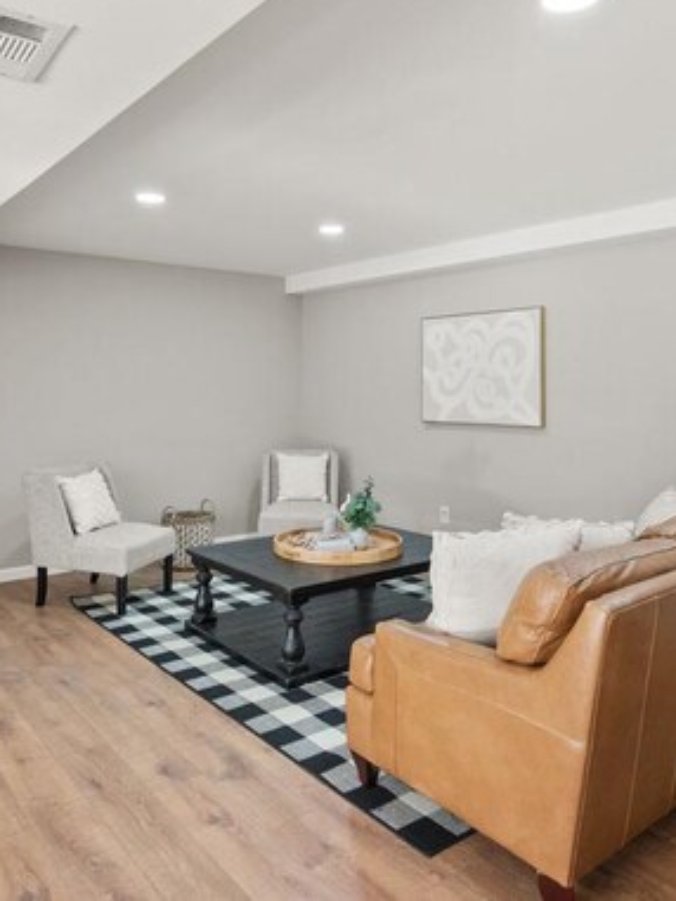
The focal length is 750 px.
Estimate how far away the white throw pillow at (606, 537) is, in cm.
240.0
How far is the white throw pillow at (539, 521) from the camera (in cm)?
248.3
